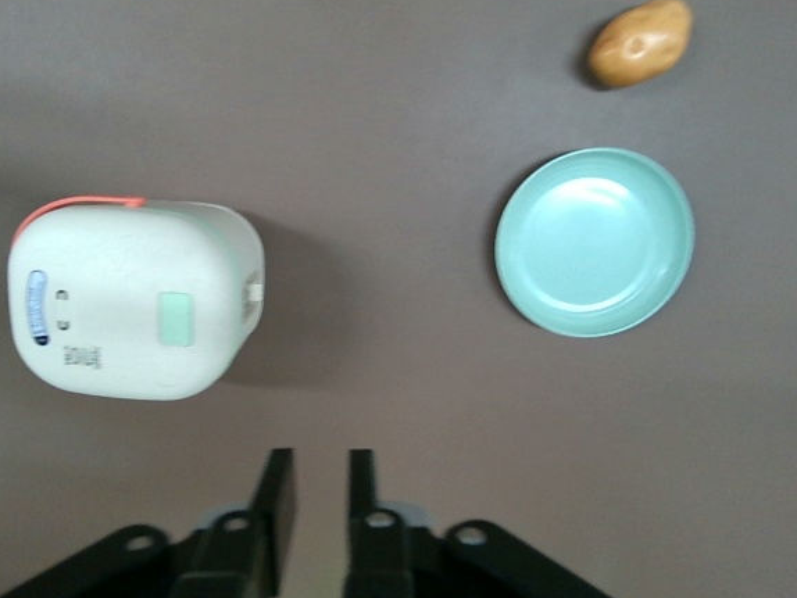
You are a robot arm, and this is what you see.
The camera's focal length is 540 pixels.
Does the plate fit in 40 cm of space side to side? Answer yes or no.
yes
If you measured from the camera, would the plate or the button at [175, 305] be closer?
the button
